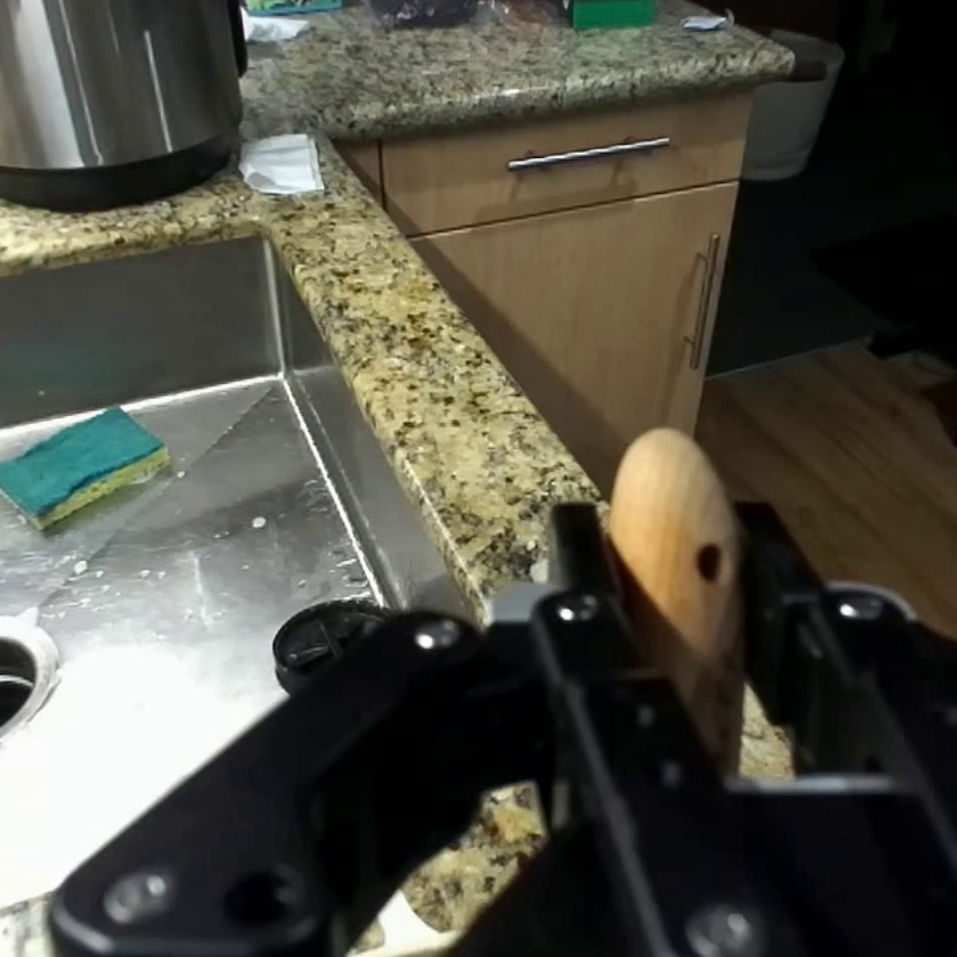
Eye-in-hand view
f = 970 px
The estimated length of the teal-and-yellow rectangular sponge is 0.112 meters.
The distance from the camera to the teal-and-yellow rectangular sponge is 0.743 meters.
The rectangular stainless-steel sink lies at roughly 0.786 meters from the camera.
